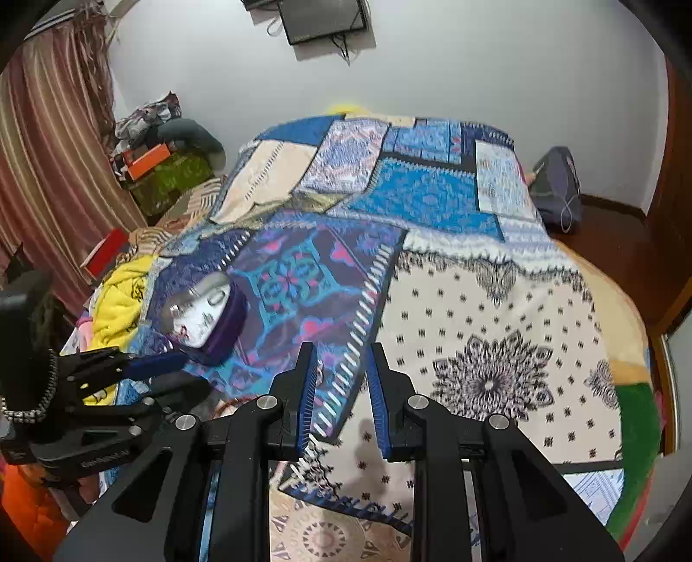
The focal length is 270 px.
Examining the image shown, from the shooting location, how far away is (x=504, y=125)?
100.4 centimetres

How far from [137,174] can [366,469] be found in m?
1.764

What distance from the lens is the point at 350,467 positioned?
6.48 inches

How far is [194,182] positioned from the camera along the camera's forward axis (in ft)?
4.887

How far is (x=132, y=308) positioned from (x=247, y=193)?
380 mm

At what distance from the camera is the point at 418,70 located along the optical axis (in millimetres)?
942

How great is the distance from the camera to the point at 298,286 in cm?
27.8

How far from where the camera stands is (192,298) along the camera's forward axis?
0.275m

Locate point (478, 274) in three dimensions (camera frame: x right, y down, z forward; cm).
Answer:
(14.1, -1.2, 24.2)

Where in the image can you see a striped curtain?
[43,151]

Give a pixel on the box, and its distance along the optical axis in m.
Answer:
[201,311], 0.262 m

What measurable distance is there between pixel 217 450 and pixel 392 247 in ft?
0.881

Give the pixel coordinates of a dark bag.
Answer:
[558,182]

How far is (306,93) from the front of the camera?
3.847 feet

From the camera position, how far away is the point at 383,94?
1.098 meters

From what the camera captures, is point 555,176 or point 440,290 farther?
point 555,176

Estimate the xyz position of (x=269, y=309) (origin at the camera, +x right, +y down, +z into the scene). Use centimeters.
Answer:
(-7.2, 2.5, 27.6)

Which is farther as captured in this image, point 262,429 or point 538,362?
point 538,362

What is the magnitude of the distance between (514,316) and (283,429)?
0.220 metres

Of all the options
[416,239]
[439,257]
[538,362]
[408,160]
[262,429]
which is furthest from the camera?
[408,160]
